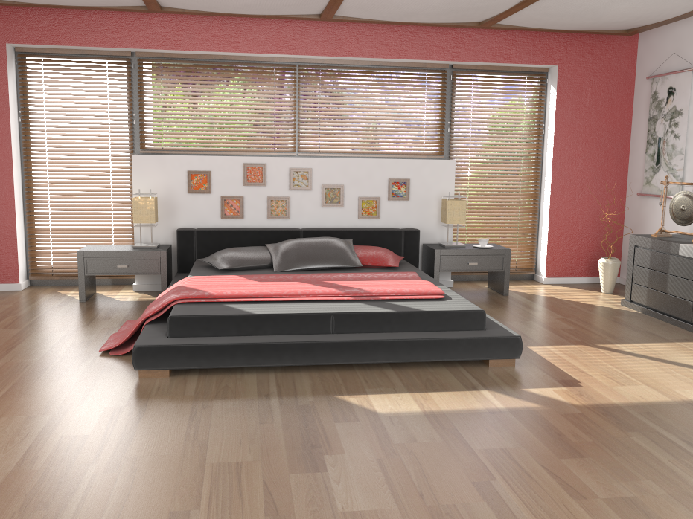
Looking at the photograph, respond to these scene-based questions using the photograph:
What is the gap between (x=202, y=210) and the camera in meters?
5.85

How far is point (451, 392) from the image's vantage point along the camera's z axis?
3.42 meters

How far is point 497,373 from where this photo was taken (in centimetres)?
373

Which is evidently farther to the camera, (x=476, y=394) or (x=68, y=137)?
(x=68, y=137)

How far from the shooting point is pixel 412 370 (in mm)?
3758

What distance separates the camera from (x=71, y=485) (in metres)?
2.38

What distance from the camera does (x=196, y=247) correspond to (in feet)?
18.7

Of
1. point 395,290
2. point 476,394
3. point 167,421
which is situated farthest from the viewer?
point 395,290

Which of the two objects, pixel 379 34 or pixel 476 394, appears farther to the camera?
pixel 379 34

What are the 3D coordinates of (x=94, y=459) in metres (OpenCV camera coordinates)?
(-0.99, 0.79, 2.59)

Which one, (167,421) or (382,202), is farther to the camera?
(382,202)

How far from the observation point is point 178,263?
18.7 ft

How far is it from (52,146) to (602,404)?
495cm

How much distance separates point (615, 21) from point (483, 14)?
3.51 ft

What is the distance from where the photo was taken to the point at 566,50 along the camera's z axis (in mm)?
6234

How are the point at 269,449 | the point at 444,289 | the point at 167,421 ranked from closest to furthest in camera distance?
the point at 269,449
the point at 167,421
the point at 444,289

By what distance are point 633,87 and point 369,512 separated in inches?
219

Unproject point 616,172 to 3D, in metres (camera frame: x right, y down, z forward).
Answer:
(2.65, -0.86, 6.49)

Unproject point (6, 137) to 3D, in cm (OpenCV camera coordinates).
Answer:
(-289, -104, 560)

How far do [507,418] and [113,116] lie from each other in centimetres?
446

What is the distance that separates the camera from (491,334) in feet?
12.6

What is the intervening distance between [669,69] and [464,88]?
5.93ft

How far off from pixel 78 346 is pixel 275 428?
184 centimetres
